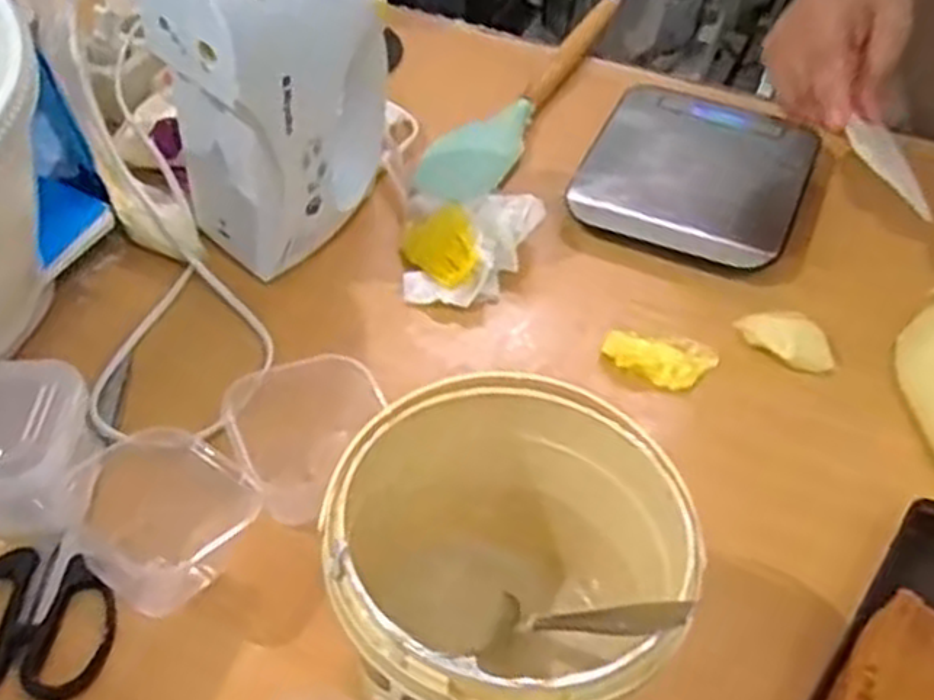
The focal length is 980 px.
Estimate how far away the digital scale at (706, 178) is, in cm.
65.9
